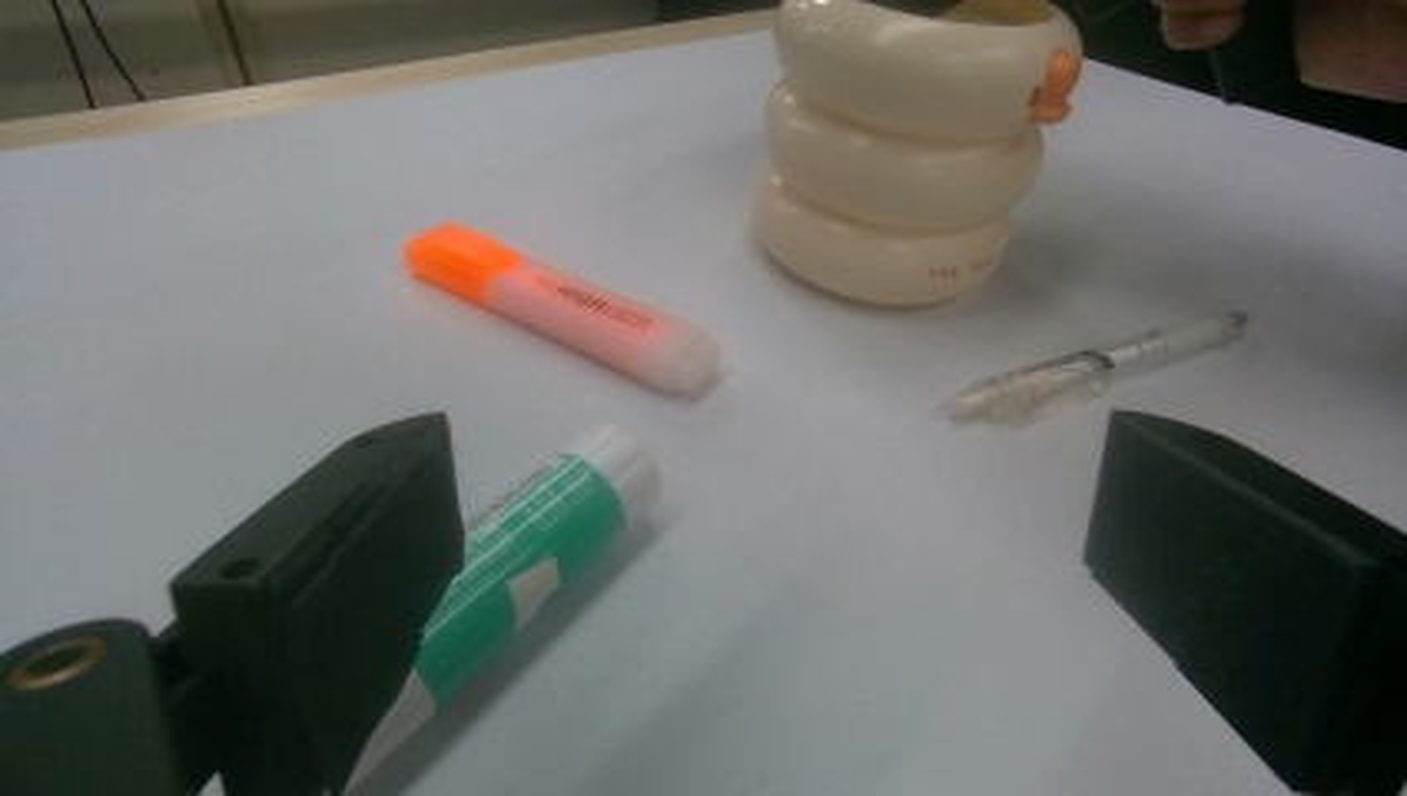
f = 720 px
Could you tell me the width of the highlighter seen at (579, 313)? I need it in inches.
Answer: 0.9 in
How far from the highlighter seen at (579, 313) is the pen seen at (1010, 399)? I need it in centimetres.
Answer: 14.2 cm
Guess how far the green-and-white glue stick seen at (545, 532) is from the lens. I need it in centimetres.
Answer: 15.7 cm
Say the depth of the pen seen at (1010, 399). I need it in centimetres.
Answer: 23.3 cm
